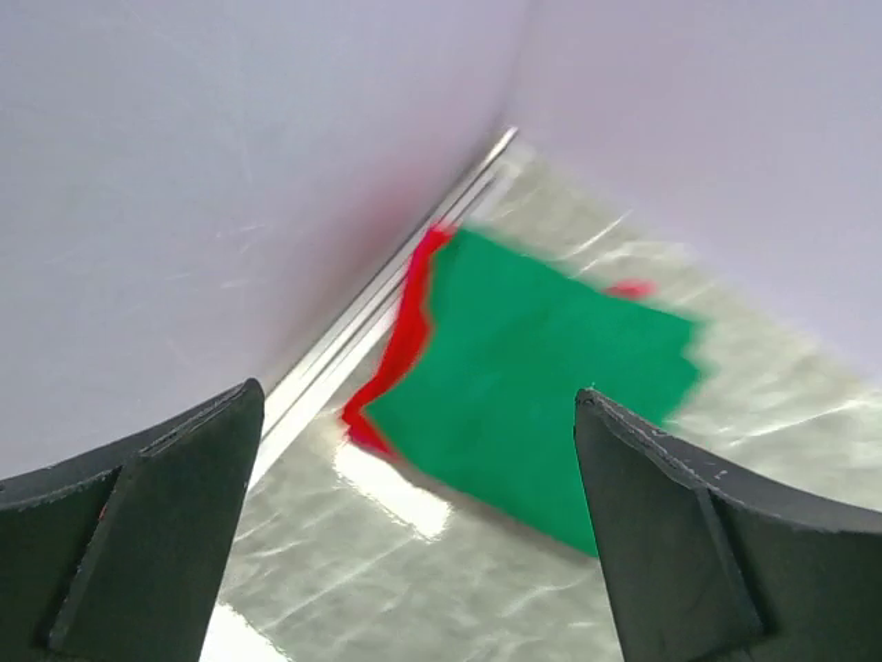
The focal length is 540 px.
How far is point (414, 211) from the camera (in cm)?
50.9
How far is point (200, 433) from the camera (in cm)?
11.2
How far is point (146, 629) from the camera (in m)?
0.092
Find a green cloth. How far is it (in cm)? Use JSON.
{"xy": [525, 337], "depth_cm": 41.6}
